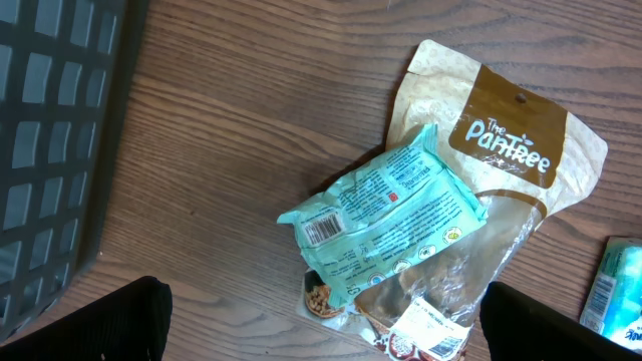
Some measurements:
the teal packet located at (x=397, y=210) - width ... 7.3 centimetres
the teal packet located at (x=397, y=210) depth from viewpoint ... 21.5 centimetres
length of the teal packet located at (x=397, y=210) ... 11.3 centimetres
